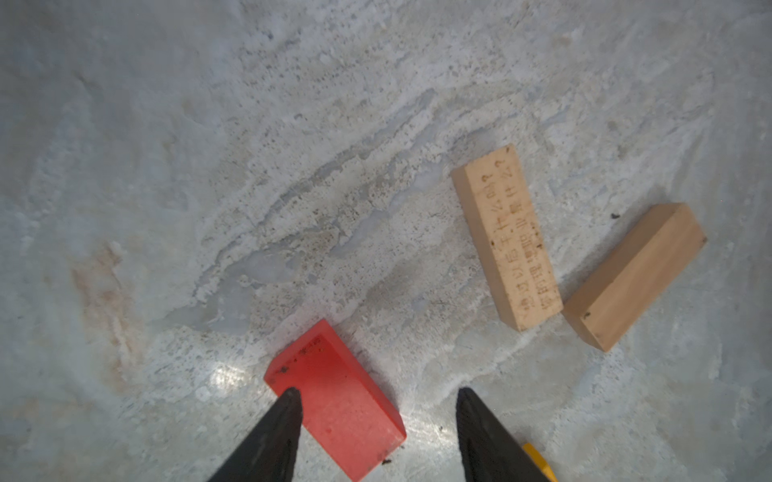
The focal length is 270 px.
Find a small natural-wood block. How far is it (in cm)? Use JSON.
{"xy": [491, 186], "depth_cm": 11.2}
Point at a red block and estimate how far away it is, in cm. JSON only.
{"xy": [352, 420], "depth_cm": 11.2}
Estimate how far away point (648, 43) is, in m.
0.13
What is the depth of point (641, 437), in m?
0.15
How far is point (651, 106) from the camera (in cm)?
13.6
